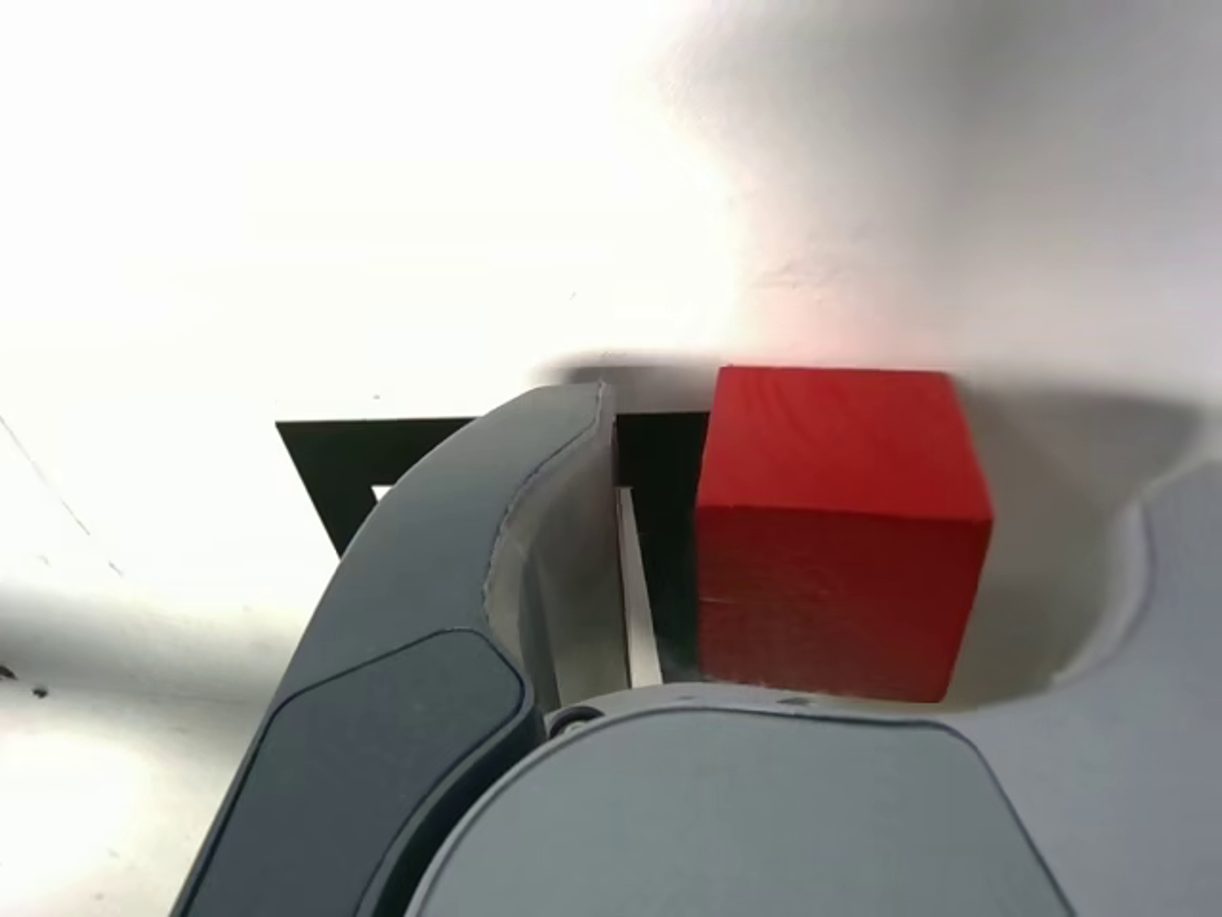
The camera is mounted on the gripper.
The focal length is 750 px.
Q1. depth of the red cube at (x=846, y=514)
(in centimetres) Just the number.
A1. 10.1

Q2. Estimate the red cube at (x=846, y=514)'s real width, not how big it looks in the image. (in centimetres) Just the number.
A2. 3.9

